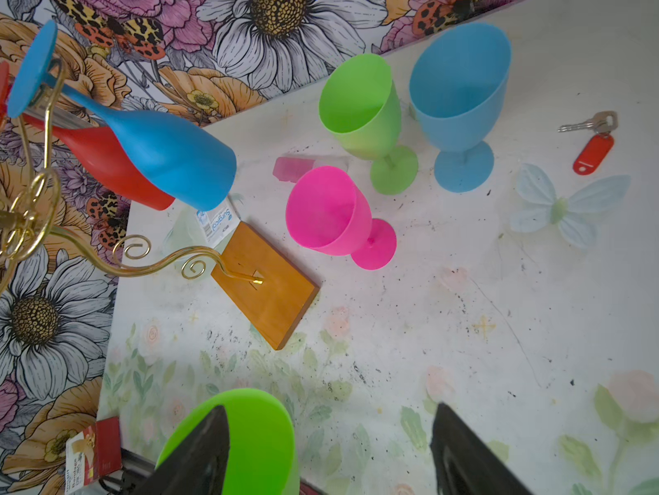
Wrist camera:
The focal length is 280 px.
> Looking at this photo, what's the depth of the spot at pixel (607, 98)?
Estimated at 13.0 inches.
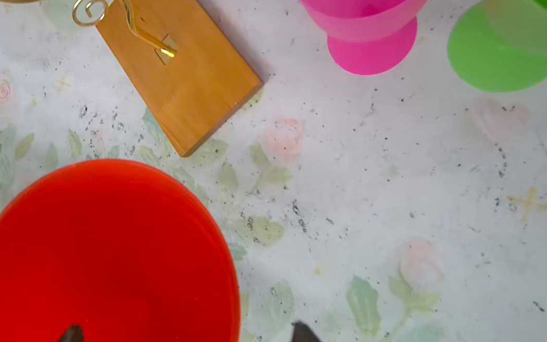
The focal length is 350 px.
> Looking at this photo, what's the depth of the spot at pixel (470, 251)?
Estimated at 13.8 inches.
